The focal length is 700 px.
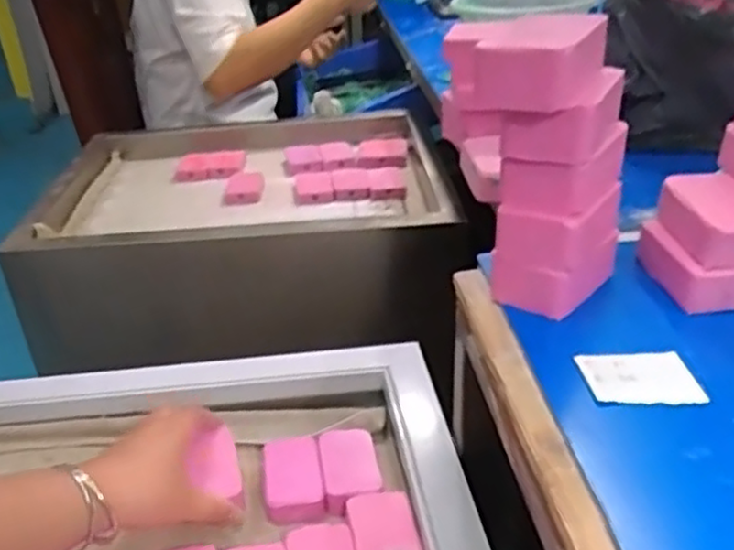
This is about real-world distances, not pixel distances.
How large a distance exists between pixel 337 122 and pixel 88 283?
48.4cm

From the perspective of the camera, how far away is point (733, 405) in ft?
1.114

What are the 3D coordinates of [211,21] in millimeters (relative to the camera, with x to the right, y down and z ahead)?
(-232, -374, 1037)

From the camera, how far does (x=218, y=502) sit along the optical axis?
479mm

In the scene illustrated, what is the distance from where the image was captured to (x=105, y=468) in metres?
0.431

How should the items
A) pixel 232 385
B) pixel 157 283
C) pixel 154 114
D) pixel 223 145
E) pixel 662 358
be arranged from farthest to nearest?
pixel 154 114
pixel 223 145
pixel 157 283
pixel 232 385
pixel 662 358

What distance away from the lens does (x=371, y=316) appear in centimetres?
79.2

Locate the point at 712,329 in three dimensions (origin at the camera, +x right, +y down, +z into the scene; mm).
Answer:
(180, 30, 396)

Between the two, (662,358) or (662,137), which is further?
(662,137)

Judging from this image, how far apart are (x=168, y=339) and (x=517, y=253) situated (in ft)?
1.623

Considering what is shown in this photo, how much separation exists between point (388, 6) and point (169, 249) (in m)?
0.738

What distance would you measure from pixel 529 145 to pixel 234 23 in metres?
0.797

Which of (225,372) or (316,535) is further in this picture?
(225,372)

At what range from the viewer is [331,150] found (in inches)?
40.82

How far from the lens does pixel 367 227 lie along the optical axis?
0.758 metres

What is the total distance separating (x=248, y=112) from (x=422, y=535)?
3.015 feet

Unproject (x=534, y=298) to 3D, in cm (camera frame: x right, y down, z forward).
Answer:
(9.2, 1.4, 40.9)

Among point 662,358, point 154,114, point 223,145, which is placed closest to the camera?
point 662,358

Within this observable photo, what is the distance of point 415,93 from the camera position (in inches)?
42.58

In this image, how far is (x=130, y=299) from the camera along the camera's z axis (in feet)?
2.464

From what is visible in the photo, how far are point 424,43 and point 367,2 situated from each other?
0.111 metres

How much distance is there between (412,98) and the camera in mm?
1083

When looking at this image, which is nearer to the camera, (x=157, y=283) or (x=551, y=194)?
(x=551, y=194)
